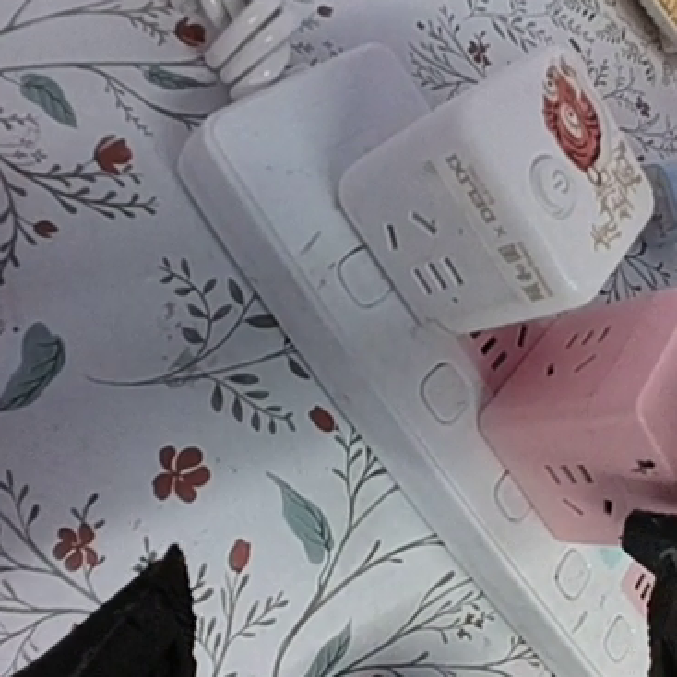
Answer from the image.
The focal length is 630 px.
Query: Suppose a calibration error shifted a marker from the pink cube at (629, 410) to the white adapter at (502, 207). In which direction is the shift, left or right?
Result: left
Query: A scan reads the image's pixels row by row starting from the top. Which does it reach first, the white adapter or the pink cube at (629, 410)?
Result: the white adapter
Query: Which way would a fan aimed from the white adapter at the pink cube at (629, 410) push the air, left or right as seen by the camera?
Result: right
